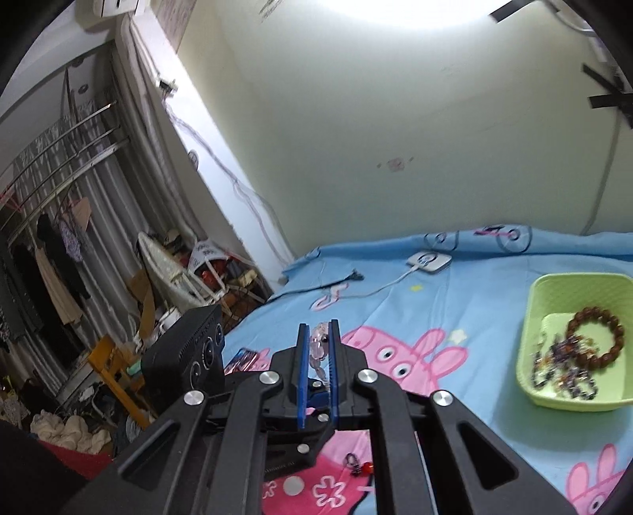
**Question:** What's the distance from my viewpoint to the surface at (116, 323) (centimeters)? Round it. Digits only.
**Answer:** 141

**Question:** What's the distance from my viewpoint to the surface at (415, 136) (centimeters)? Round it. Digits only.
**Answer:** 37

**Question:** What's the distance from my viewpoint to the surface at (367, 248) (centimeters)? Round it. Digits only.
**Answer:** 61

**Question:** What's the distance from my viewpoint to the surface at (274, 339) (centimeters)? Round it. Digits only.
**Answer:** 52

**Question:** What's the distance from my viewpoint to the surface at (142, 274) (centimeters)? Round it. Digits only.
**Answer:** 146

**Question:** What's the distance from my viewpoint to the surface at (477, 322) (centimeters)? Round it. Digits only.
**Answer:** 28

